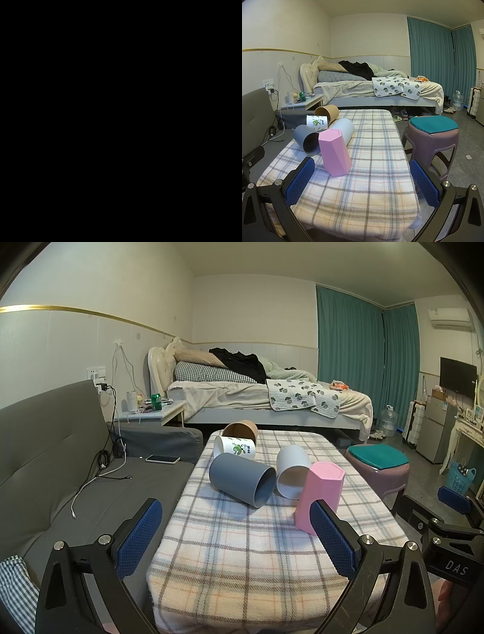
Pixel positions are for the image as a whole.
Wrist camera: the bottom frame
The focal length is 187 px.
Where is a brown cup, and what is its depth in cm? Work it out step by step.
Location: (240, 430)
Edge pixels: (226, 426), (258, 433)
Size in the image = sqrt((258 - 226)^2 + (433 - 426)^2) = 33 px
Physical size: about 8.0 cm
Depth = focal length * physical size / size in the image = 187 * 8.0 / 33 = 45.3 cm
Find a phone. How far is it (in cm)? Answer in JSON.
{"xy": [162, 459], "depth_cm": 85.6}
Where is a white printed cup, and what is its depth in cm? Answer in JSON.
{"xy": [235, 446], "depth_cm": 40.3}
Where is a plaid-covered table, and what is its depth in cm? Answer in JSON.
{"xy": [242, 543], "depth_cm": 23.0}
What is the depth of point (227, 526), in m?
0.26
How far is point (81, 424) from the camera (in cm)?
63.2
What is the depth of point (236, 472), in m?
0.29
